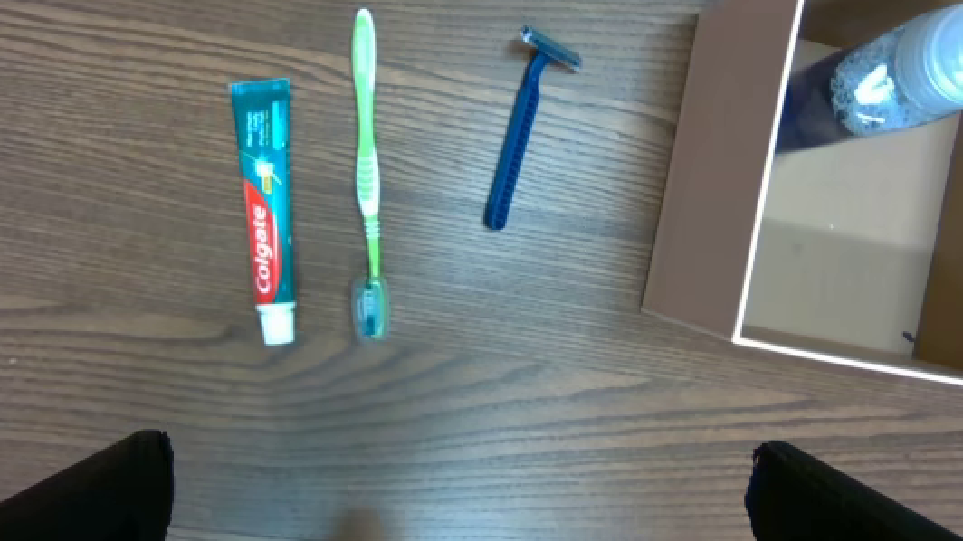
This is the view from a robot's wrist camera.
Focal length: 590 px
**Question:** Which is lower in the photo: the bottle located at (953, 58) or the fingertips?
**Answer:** the fingertips

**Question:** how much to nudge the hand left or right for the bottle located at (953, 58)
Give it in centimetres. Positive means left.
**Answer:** -19.4

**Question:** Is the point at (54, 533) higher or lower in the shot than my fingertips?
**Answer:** lower

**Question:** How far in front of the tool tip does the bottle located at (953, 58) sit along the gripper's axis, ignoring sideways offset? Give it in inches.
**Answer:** 6.8

